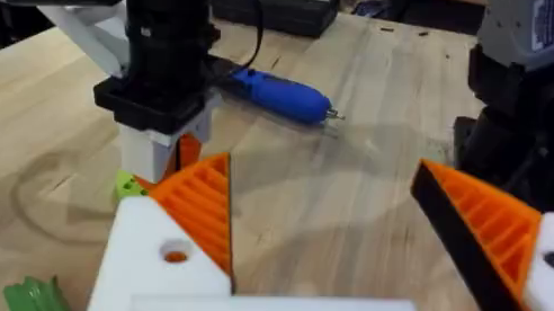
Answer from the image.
- how long is the thing, the blue screwdriver at column 291, row 98
[cm] No need to be exact.
- 16cm
- How wide is the blue screwdriver at column 291, row 98 where the fingers would close on it? [cm] No need to be exact.
- 4cm
- Say the depth of the blue screwdriver at column 291, row 98. [cm] No need to be exact.
- 52cm
